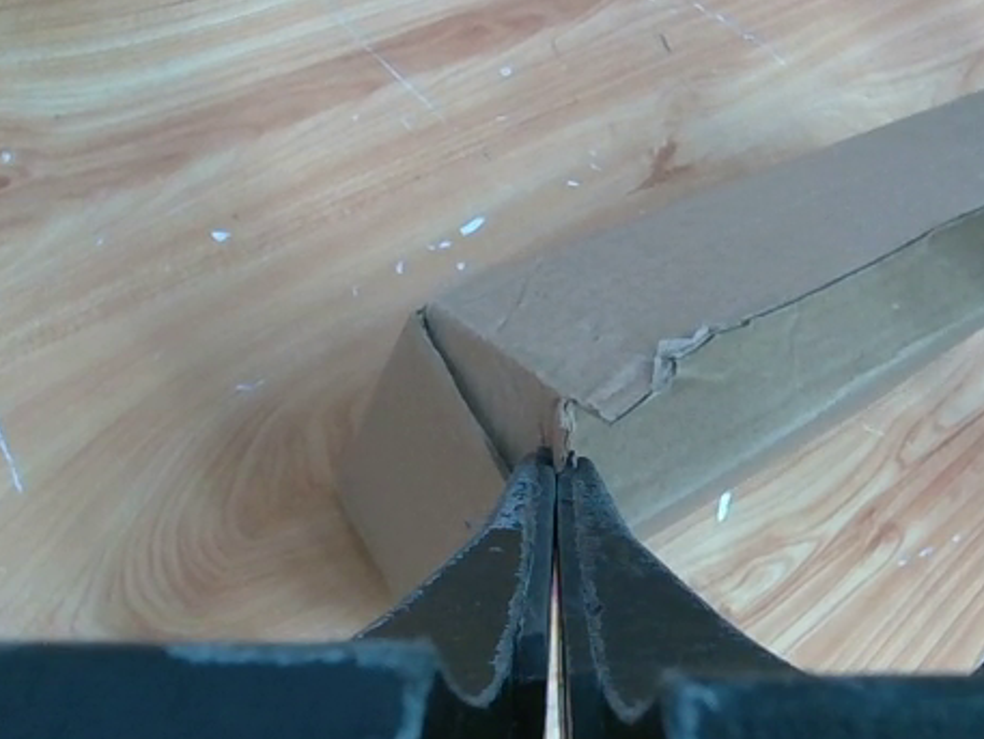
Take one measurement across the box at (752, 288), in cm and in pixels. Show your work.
Real size ≈ 5.2 cm
Opposite edges: (716, 191), (806, 433)
Size in the image = √((806 − 716)² + (433 − 191)²) = 258 px
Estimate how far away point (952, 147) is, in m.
0.21
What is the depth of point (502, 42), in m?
0.29
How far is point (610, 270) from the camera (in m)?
0.17
